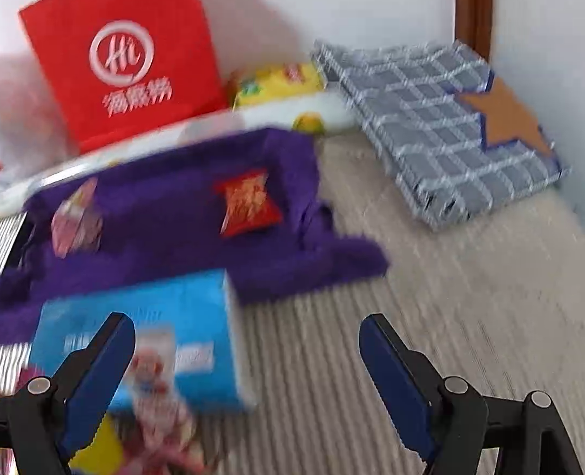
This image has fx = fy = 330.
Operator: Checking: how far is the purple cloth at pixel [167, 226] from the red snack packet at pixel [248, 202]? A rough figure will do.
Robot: Roughly 9 centimetres in a straight line.
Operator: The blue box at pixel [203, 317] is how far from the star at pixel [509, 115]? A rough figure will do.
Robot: Somewhere around 44 centimetres.
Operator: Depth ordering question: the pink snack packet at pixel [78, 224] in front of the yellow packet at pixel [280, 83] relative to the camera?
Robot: Yes.
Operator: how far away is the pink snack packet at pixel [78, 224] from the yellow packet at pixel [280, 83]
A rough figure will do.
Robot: About 33 centimetres, straight-line.
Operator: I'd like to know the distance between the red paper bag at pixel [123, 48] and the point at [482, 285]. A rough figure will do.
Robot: About 46 centimetres.
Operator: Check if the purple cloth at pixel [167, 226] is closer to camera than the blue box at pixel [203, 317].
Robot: No.
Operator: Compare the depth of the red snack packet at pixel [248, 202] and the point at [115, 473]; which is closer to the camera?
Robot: Looks like the point at [115, 473].
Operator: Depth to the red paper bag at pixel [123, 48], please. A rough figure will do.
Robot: It's about 32 centimetres away.
